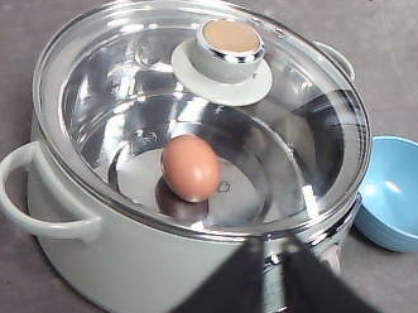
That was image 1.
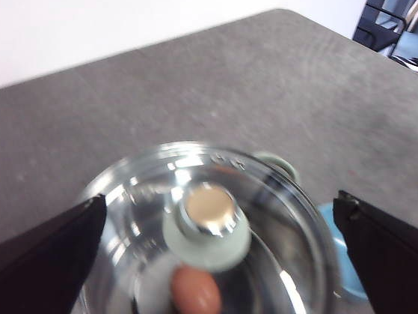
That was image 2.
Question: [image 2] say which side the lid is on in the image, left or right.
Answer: Right

